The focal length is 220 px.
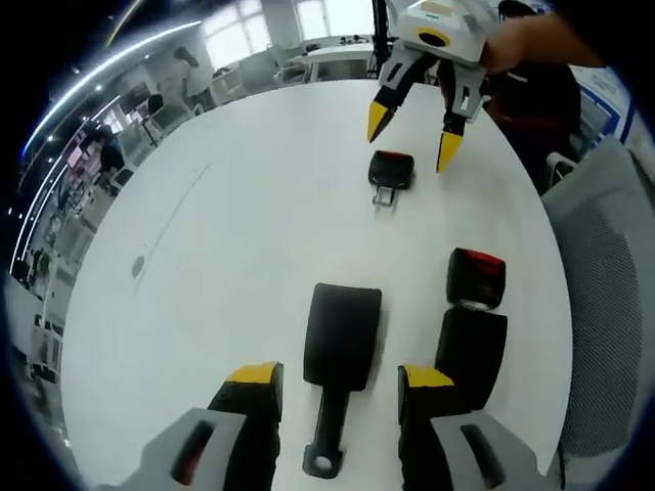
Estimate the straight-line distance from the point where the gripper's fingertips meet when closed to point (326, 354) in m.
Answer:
0.027

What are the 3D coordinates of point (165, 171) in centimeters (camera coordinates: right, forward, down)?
(-43.1, 38.3, -22.3)

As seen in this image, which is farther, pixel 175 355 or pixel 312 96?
pixel 312 96

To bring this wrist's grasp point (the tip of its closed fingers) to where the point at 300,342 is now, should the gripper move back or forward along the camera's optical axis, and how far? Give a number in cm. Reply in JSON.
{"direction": "forward", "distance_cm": 5.3}

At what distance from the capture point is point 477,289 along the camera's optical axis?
0.139m

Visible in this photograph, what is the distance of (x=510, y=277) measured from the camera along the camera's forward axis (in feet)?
0.555

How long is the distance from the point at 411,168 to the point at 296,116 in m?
0.305

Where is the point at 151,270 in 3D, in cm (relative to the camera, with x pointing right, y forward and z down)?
(-26.5, 22.7, 1.5)

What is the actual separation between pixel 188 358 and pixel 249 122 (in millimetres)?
501

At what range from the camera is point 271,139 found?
33.9cm

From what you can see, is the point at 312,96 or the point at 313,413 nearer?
the point at 313,413

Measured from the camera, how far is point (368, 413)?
0.438 ft

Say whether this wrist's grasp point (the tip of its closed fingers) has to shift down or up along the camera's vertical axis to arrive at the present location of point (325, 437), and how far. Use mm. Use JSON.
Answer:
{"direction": "down", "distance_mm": 69}

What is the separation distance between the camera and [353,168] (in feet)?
0.871

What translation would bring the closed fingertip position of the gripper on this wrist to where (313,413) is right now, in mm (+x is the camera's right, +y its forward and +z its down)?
(-21, 21, 61)

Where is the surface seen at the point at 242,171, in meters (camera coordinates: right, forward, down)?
(-0.150, 0.300, -0.141)

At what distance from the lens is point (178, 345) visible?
0.169m

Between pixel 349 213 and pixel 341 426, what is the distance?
201 millimetres

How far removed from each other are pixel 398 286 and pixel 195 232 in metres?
0.261

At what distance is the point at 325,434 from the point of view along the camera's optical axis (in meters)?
0.118

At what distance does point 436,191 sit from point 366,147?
125 millimetres

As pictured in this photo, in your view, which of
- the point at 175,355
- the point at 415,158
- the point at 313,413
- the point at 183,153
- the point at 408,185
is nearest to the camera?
the point at 313,413

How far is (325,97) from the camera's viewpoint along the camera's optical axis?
425mm

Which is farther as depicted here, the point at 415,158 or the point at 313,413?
the point at 415,158

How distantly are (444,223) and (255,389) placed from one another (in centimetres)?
22.2

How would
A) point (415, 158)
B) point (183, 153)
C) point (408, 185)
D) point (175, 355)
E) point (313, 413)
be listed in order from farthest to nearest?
point (183, 153)
point (415, 158)
point (408, 185)
point (175, 355)
point (313, 413)

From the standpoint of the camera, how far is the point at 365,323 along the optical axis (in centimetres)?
14.7
